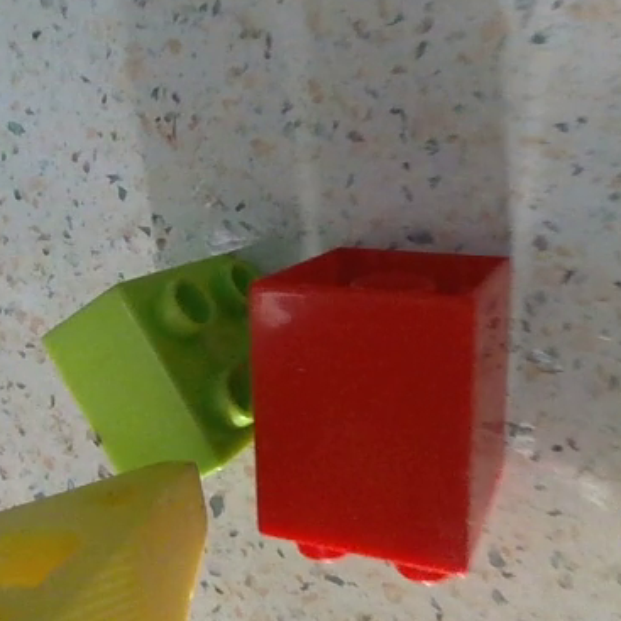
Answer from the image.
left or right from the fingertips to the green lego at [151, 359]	Left.
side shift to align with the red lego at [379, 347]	4 millimeters left.
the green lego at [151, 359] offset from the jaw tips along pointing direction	12 millimeters.
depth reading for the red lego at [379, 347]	86 millimeters.
